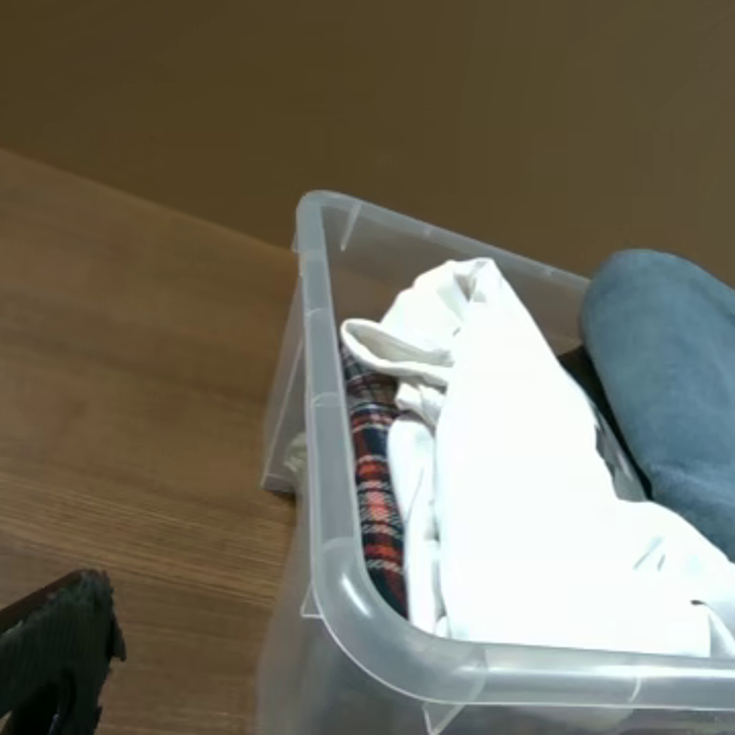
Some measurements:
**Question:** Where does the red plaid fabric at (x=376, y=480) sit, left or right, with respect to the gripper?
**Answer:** Left, as far as I can tell.

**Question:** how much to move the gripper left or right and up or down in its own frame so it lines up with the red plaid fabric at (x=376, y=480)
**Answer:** It's 22 mm left and 66 mm down.

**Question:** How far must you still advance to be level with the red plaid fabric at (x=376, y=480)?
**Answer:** 122 mm along the approach axis.

